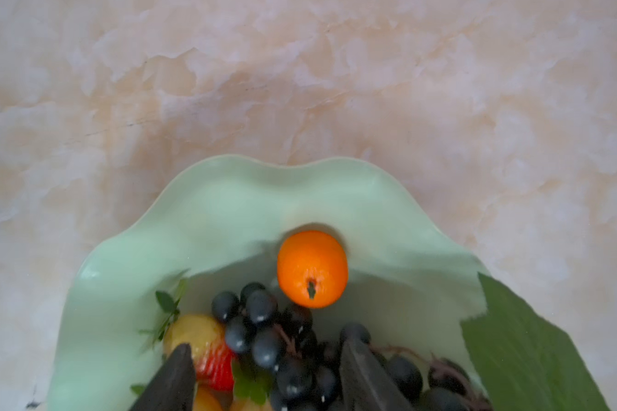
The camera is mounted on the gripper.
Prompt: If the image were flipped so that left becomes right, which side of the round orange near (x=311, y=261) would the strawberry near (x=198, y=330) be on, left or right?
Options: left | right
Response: right

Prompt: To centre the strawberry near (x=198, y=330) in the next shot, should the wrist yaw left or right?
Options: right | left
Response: left

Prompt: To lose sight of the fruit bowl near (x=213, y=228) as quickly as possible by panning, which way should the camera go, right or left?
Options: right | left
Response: right

